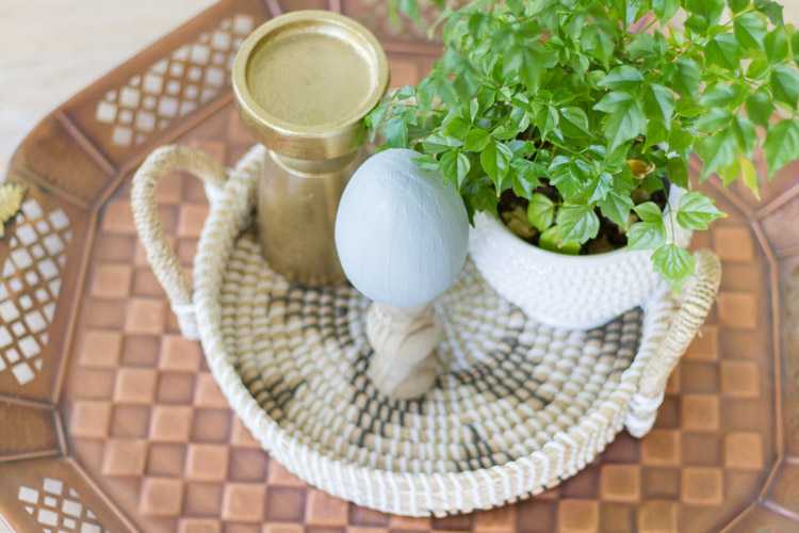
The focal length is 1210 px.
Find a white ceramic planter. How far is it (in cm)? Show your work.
Location: (567, 274)
Edges: (477, 268), (663, 280)
Apparent span = sqrt((663 - 477)**2 + (280 - 268)**2) = 186 px
True span ~ 11.5 cm
Distance from the camera = focal length * true span / apparent span = 1210 * 11.5 / 186 = 74.8 cm
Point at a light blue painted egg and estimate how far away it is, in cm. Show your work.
Location: (401, 230)
Edges: (386, 150), (414, 304)
Apparent span = sqrt((414 - 386)**2 + (304 - 150)**2) = 157 px
True span ~ 8.6 cm
Distance from the camera = focal length * true span / apparent span = 1210 * 8.6 / 157 = 66.3 cm
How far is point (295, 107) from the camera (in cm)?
72.6
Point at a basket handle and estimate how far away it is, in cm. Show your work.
Location: (156, 230)
Edges: (168, 145), (185, 337)
Apparent span = sqrt((185 - 168)**2 + (337 - 145)**2) = 193 px
True span ~ 12.1 cm
Distance from the camera = focal length * true span / apparent span = 1210 * 12.1 / 193 = 75.9 cm
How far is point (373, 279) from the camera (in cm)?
68.2
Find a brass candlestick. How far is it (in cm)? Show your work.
Location: (308, 130)
Edges: (297, 281), (314, 11)
Apparent span = sqrt((314 - 297)**2 + (281 - 11)**2) = 271 px
True span ~ 16.7 cm
Distance from the camera = focal length * true span / apparent span = 1210 * 16.7 / 271 = 74.6 cm
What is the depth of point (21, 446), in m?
0.785
